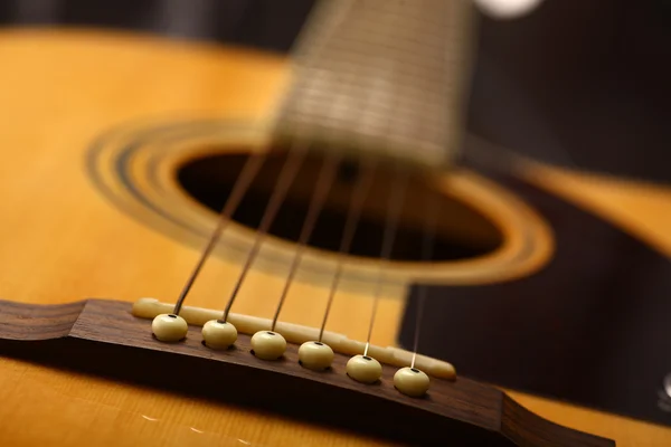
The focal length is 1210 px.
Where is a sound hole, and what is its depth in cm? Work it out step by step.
Position in the image: (331, 221)
Edges: (177, 174), (501, 239)
Size in pixels = sqrt((501 - 177)**2 + (239 - 174)**2) = 330 px
Actual size ~ 10.0 cm
Depth = focal length * actual size / size in pixels = 1210 * 10.0 / 330 = 36.7 cm
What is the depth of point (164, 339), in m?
0.236
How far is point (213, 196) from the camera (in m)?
0.370
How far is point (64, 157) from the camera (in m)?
0.322
